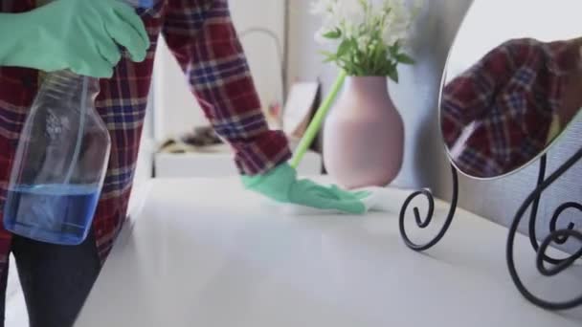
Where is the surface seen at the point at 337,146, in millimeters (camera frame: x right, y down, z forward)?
(85, -31, 1037)

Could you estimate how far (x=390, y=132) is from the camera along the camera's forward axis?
100 cm

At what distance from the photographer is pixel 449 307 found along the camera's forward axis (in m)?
0.45

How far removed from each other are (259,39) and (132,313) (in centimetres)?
185

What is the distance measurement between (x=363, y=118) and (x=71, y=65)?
562 mm

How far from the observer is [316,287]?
1.62ft

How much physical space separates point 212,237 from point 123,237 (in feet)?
0.33

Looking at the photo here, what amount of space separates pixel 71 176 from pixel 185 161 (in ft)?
3.19

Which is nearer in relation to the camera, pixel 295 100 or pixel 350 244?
pixel 350 244

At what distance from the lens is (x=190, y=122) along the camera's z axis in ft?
6.78

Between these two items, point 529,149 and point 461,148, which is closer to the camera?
point 529,149

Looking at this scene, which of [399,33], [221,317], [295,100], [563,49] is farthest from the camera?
[295,100]

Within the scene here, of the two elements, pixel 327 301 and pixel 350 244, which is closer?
pixel 327 301

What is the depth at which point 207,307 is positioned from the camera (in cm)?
44

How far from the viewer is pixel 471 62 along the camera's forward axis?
64 cm

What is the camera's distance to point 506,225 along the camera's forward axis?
766 mm

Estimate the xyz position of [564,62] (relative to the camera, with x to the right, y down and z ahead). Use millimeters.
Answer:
(243, -90, 506)

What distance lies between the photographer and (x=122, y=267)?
0.53 meters

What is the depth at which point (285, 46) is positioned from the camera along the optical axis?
2.18m

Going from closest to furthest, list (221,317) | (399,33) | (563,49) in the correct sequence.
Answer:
(221,317), (563,49), (399,33)

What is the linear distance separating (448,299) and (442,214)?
38cm

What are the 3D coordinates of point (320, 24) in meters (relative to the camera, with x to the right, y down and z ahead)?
(0.09, -0.41, 1.68)

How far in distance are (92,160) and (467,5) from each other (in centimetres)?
60
